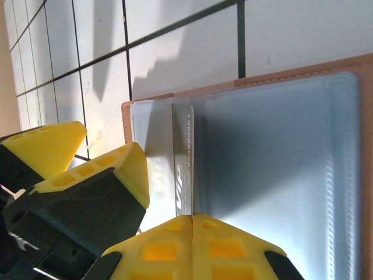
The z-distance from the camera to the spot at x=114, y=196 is 11.6 cm.
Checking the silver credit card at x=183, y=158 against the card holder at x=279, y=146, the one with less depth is the card holder.
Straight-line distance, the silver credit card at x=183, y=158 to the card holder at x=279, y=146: 5.1 cm.
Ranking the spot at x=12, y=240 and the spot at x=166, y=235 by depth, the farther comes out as the spot at x=12, y=240.
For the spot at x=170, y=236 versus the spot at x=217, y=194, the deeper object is the spot at x=217, y=194.
